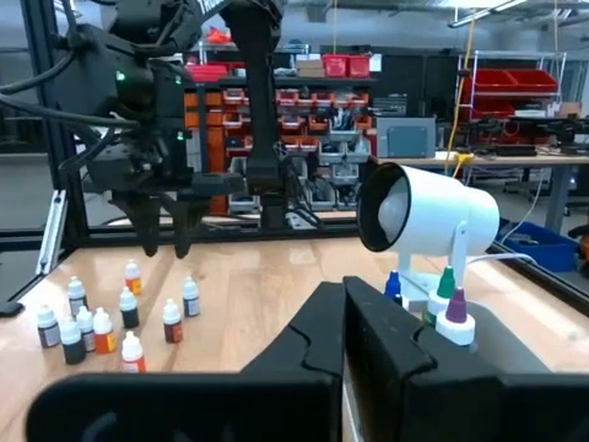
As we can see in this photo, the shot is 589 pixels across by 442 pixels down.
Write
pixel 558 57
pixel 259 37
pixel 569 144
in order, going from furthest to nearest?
1. pixel 558 57
2. pixel 569 144
3. pixel 259 37

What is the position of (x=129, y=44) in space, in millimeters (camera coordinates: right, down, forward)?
(-154, -164, 372)

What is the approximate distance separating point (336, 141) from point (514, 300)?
6.181 feet

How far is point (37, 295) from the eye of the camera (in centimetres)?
55.0

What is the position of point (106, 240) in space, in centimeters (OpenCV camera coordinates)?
(-34.3, 3.5, 72.9)

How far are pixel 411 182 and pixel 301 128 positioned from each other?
1939mm

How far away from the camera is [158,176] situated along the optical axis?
1.314 ft

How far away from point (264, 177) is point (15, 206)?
3645mm

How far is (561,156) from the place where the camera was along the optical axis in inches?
102.40

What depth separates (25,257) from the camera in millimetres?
2954

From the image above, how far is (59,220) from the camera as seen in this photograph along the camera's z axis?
668 mm

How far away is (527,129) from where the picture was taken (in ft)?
11.168

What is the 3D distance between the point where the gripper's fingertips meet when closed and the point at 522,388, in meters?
0.075

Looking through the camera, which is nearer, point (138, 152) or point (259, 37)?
point (138, 152)

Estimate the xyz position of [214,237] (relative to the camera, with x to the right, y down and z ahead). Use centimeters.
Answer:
(-15.0, 3.1, 74.8)

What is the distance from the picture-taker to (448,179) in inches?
18.64

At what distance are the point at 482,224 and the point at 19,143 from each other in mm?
5660

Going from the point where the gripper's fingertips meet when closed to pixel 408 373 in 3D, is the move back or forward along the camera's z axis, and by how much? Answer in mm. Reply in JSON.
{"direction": "back", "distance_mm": 50}

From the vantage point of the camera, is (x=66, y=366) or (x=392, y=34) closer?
(x=66, y=366)

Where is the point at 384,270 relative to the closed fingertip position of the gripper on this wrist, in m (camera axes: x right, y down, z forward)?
(0.129, 0.059, 0.512)

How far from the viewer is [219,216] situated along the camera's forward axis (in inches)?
31.85

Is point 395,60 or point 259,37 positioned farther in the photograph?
point 395,60

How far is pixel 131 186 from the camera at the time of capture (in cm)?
36.8

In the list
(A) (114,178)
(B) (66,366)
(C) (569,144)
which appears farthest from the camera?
(C) (569,144)

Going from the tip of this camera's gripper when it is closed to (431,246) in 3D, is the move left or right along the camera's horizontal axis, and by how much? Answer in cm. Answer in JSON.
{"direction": "right", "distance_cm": 14.6}

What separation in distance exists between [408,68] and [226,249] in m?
4.661

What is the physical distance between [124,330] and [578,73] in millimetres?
5859
